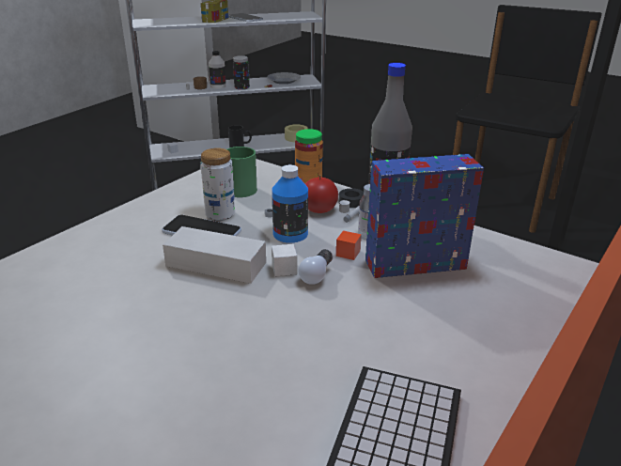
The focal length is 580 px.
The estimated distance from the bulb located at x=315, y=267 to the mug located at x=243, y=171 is 367 mm.
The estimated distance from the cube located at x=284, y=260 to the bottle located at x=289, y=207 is 120 mm.
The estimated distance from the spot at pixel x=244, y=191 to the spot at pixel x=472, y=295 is 539 mm.
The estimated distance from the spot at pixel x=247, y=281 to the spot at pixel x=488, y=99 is 2072 mm.
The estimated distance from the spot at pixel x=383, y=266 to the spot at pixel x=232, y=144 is 1742 mm.
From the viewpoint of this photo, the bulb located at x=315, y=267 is 950 mm away.
